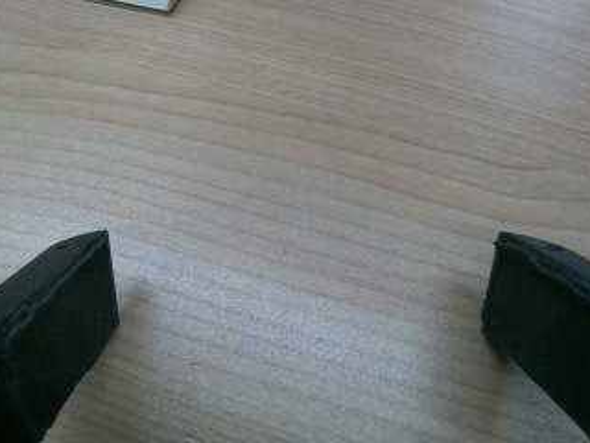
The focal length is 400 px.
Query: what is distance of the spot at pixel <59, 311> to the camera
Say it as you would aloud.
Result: six centimetres
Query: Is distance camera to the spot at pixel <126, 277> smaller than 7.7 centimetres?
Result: no
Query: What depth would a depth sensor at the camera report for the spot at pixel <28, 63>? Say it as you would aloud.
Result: thirteen centimetres
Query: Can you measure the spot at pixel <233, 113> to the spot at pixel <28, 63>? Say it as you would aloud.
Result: eight centimetres
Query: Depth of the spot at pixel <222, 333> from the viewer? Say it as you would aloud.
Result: ten centimetres
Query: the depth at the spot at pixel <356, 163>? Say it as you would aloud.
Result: twelve centimetres
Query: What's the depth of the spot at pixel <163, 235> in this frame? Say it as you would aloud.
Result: eleven centimetres
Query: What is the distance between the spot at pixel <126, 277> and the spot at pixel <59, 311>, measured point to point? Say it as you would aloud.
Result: four centimetres
